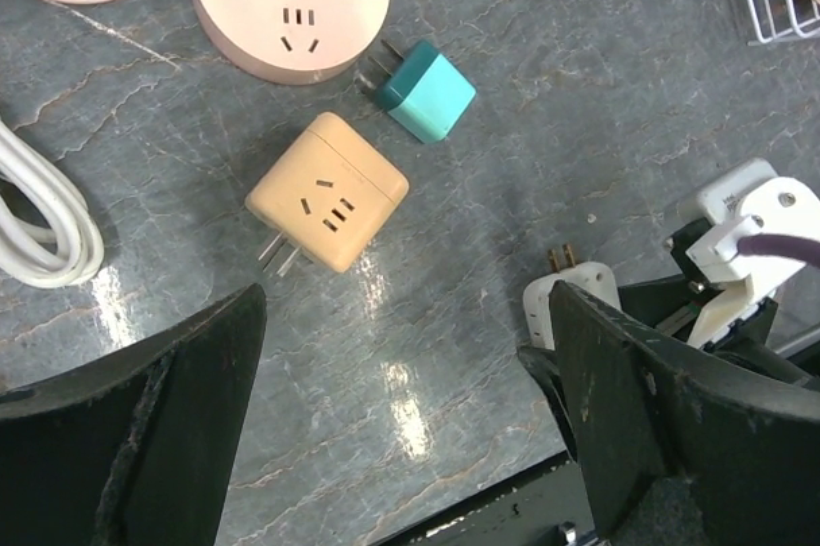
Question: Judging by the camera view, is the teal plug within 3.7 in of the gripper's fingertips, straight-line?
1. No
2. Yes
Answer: 1

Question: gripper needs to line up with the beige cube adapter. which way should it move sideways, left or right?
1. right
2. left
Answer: 2

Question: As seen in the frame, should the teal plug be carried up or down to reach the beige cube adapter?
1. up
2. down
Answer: 2

